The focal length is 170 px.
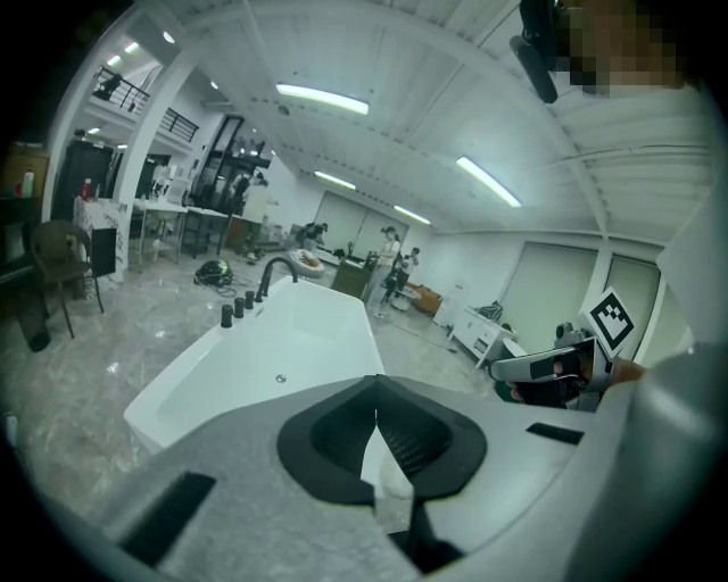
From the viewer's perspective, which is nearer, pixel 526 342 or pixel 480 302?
pixel 526 342

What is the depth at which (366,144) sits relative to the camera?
2660 mm

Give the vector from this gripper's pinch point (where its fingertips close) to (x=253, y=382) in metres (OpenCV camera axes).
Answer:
(-0.665, 0.452, 0.685)

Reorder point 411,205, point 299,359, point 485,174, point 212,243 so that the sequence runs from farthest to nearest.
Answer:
point 411,205, point 212,243, point 485,174, point 299,359

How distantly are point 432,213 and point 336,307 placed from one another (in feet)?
15.02

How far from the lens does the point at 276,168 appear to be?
16.572 feet

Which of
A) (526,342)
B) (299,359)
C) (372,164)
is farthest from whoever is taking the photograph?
(372,164)

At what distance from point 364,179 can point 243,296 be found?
4.27m

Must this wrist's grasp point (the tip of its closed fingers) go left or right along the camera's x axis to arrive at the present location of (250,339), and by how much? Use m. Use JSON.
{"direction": "left", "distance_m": 0.616}

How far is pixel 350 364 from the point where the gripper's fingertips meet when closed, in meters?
1.03

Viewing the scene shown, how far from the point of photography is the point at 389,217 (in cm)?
589.4

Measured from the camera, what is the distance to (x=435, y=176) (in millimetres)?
2876

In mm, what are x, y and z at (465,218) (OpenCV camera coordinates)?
(2518, -1955, 3993)

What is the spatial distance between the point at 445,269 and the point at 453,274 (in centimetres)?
42.8

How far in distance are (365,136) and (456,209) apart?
272.0 centimetres

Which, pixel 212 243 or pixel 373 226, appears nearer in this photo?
pixel 212 243

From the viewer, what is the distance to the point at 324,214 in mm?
5749

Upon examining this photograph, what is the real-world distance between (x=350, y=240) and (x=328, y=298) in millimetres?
4929

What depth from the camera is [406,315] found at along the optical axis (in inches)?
153.81

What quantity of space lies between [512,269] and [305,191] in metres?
6.61

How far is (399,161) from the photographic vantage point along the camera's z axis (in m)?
2.87

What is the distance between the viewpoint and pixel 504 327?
2.45 metres

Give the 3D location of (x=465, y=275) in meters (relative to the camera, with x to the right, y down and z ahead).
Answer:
(2.510, -0.452, 4.172)

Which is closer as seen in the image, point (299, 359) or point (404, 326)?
point (299, 359)

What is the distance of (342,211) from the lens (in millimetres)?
5773

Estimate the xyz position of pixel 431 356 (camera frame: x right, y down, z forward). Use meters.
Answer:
(0.906, 0.938, 2.371)

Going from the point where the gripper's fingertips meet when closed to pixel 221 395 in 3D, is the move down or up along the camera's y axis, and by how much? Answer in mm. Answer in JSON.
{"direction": "down", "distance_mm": 346}
